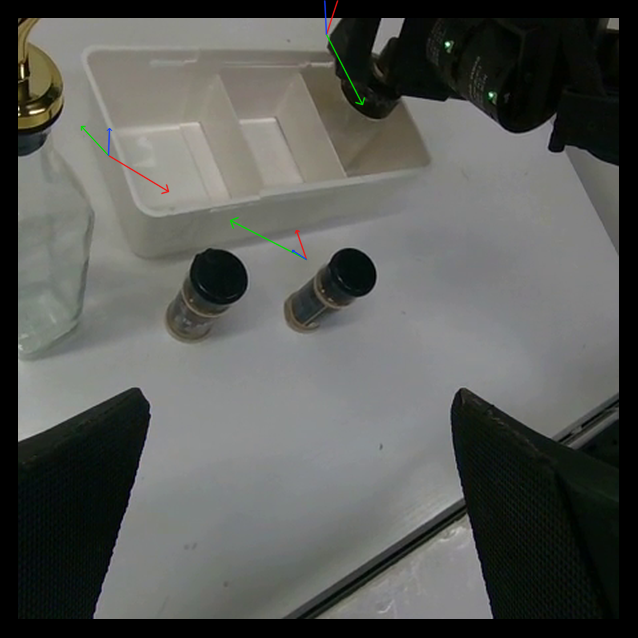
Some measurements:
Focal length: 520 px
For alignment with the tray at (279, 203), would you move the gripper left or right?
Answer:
left
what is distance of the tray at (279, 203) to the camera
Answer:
43.6 cm
